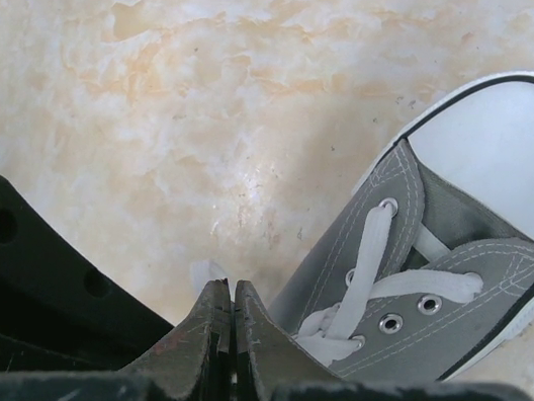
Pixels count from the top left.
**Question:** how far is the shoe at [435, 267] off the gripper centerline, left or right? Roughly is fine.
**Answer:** 8cm to the right

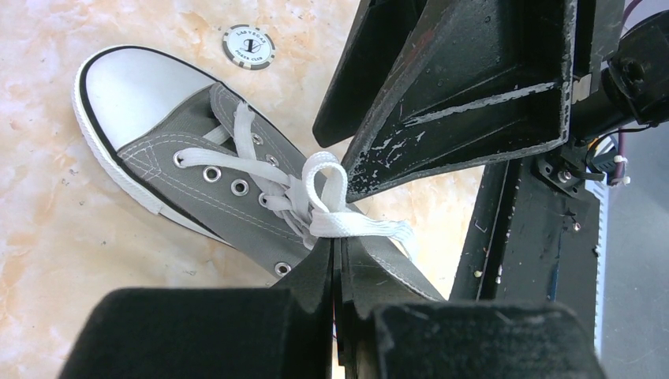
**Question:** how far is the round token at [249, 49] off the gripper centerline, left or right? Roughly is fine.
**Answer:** 7cm to the left

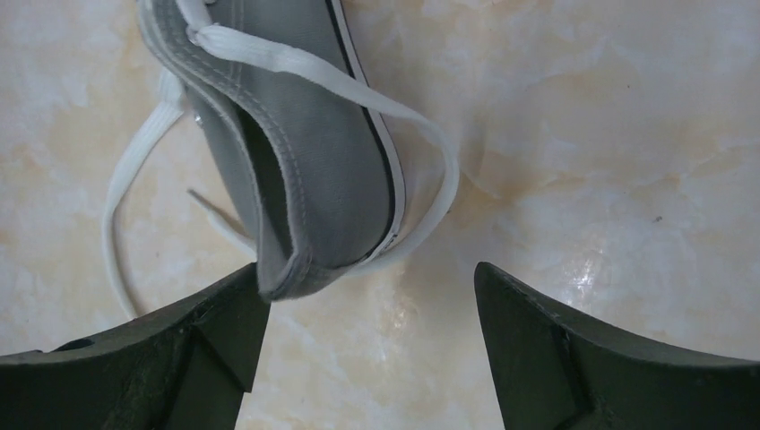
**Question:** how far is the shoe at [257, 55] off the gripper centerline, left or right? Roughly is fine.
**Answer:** 3cm to the left

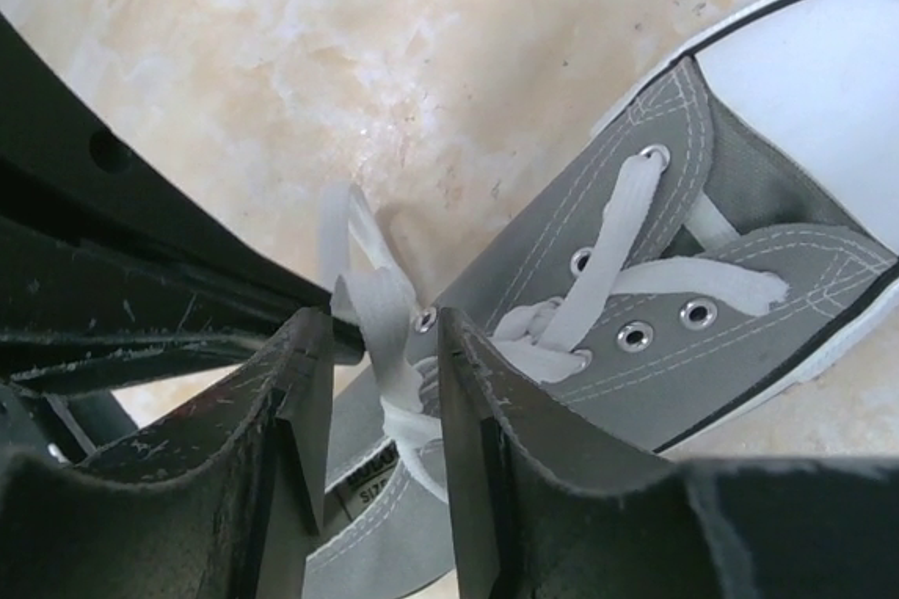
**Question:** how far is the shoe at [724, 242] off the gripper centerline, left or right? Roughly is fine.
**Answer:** 9cm to the right

